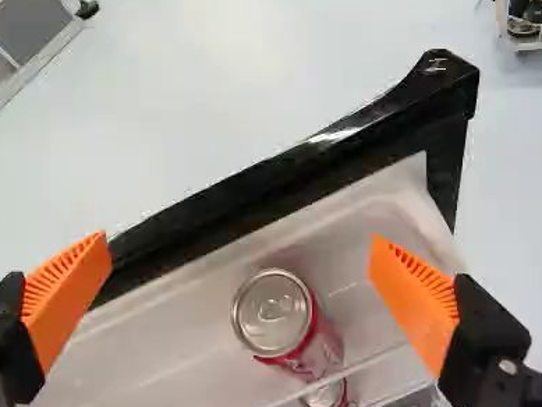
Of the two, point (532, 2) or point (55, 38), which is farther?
point (55, 38)

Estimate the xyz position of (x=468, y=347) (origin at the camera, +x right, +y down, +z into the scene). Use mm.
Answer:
(65, 48, 120)

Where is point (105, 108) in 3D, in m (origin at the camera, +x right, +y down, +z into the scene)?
(-1.115, -0.638, 2.089)

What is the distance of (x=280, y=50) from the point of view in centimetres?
172.5

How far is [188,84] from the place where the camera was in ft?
6.146

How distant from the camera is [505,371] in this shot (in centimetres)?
11.4

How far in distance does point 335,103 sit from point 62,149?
5.610ft

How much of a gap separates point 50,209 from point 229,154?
3.387 feet

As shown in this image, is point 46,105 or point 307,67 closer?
point 307,67

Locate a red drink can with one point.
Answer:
[273,314]

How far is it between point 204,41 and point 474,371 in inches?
93.06

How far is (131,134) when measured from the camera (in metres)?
1.787

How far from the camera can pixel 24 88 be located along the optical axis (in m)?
2.898

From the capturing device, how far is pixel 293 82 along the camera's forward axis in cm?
153.4

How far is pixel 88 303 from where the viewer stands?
15.5 centimetres

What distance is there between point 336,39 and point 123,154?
125.4cm

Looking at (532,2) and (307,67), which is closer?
(532,2)

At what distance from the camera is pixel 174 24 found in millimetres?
2464
